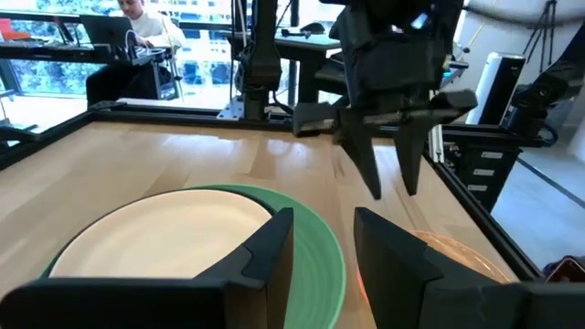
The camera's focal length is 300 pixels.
**how much further does the gripper need to advance to be level with the green plate at (317,284)
Answer in a sentence.**
Along the gripper's pointing direction, the green plate at (317,284) lies ahead of the fingertips by 12.6 cm.

**How much up-down offset separates the green plate at (317,284) from the TCP's approach line in the tool frame? Answer in a sentence.**
To line the gripper up with the green plate at (317,284) in its own frame, it must move 14.2 cm down.

